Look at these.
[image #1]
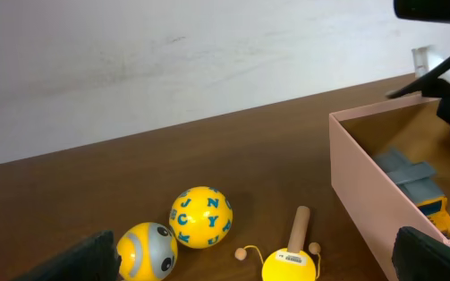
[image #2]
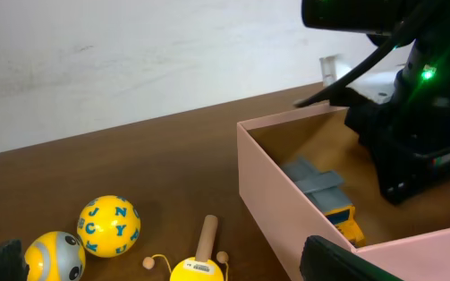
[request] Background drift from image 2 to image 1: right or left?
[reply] right
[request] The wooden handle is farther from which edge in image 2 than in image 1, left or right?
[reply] right
